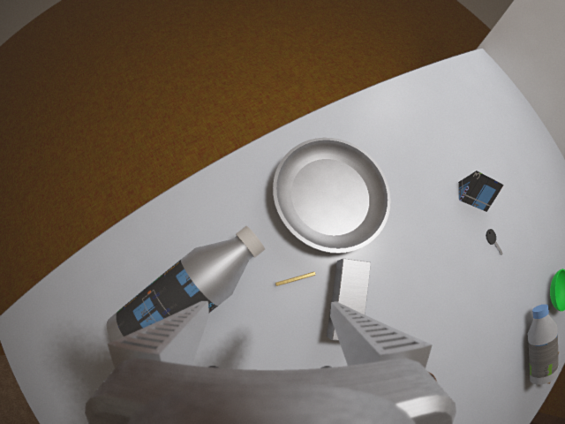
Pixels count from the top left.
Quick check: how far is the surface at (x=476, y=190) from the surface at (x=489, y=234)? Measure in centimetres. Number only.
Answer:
7.3
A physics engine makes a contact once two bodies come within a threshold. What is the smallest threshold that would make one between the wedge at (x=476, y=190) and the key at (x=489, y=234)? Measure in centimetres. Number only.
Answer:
2.7
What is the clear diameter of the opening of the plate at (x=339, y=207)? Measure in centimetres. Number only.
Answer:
13.1
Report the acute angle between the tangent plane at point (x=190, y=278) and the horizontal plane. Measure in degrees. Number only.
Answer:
7
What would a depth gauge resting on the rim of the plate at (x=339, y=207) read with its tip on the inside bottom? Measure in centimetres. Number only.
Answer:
1.5
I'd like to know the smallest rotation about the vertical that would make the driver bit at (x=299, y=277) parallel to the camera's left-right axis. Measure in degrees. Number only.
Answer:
15
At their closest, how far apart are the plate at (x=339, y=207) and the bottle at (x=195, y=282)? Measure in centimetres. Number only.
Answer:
3.3
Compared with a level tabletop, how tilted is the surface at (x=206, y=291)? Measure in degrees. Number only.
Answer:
29
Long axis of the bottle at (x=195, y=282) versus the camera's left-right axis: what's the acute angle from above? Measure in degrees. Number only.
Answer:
41
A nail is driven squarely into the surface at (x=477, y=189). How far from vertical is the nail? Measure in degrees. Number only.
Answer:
54
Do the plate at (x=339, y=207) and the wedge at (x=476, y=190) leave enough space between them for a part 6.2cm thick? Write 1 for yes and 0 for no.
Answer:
1
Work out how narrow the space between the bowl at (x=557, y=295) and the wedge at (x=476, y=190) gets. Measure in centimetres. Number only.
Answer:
22.5
